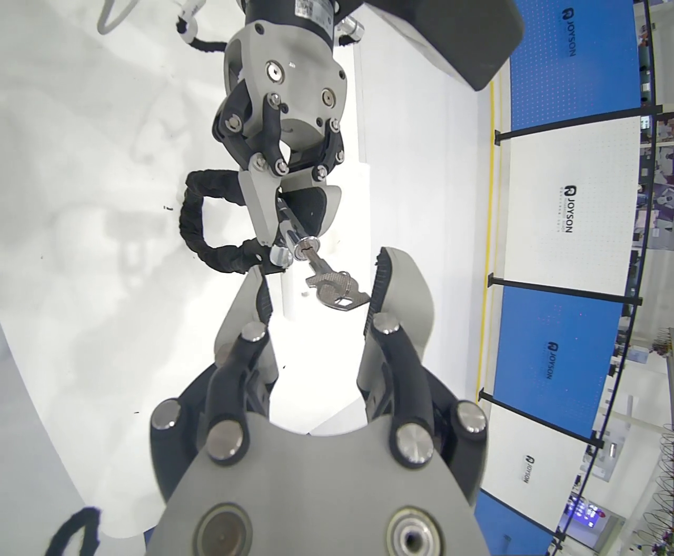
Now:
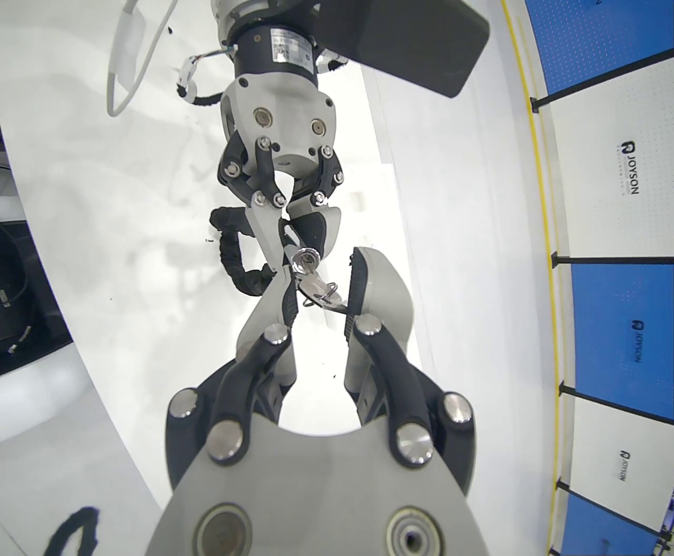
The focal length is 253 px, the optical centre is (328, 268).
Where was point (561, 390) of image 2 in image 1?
[480, 396]
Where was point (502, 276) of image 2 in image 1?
[446, 288]
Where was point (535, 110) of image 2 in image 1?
[497, 142]
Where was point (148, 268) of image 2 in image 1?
[92, 228]
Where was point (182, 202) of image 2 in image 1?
[147, 159]
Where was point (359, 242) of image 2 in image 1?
[330, 236]
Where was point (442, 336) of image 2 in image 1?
hidden
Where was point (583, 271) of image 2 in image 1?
[513, 293]
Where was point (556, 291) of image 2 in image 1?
[488, 307]
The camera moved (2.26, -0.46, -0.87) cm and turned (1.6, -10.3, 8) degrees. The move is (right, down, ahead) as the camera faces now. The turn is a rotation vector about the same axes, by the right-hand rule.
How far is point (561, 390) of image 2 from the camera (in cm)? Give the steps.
Same point in image 1: (480, 396)
Lens distortion: too large to triangulate
Depth ≈ 262.7 cm
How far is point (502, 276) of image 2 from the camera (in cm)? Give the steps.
Same point in image 1: (446, 288)
Lens distortion: too large to triangulate
Depth ≈ 193.8 cm
